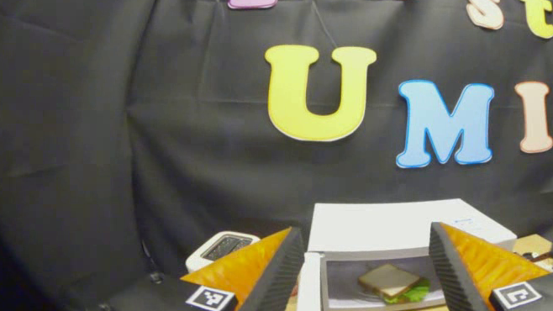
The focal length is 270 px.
Q1. Depth order question: does pixel 304,50 come after pixel 353,303 going away from the camera?
A1. yep

Q2. Find the distance between pixel 507,281 and the white microwave near 408,220. [millimeters]
A2. 532

Q3. Does the white microwave near 408,220 appear closer to the camera than pixel 387,47 in this picture?
A3. yep

Q4. How far away from the viewer does pixel 522,18 sit in millimeters?
A4. 604

Q5. how far pixel 353,303 from pixel 511,67
[millimeters]
A5. 1051

Q6. Estimate depth: pixel 513,176. [millimeters]
A6. 687

